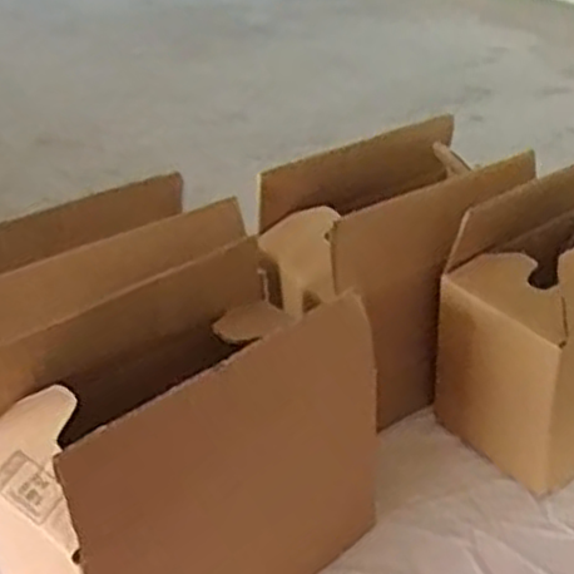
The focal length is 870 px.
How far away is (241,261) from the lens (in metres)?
0.477

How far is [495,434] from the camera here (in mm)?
533

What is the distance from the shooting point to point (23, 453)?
0.397 metres

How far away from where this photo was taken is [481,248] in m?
0.532

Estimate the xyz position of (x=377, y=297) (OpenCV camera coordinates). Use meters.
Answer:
(0.055, 0.006, 0.521)

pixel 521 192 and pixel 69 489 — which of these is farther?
pixel 521 192

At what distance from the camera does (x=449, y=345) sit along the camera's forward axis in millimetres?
530

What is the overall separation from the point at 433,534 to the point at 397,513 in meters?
0.025

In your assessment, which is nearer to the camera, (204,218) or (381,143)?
(204,218)

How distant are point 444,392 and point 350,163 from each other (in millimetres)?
163

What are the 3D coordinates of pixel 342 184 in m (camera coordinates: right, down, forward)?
(0.038, -0.069, 0.583)

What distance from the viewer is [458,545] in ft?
1.617

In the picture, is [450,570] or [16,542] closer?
[450,570]

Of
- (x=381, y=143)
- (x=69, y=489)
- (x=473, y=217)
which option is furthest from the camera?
(x=381, y=143)

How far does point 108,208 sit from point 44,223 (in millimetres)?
40

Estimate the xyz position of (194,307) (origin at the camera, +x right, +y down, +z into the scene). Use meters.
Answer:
(-0.048, 0.011, 0.467)

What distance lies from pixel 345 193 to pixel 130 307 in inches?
7.94

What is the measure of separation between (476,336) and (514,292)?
34 millimetres

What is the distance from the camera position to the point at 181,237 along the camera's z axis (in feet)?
1.652

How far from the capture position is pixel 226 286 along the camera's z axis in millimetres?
476

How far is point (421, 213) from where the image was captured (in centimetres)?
50.9

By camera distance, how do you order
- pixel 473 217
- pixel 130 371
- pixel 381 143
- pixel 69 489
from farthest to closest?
pixel 381 143
pixel 473 217
pixel 130 371
pixel 69 489

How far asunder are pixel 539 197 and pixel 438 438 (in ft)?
0.557
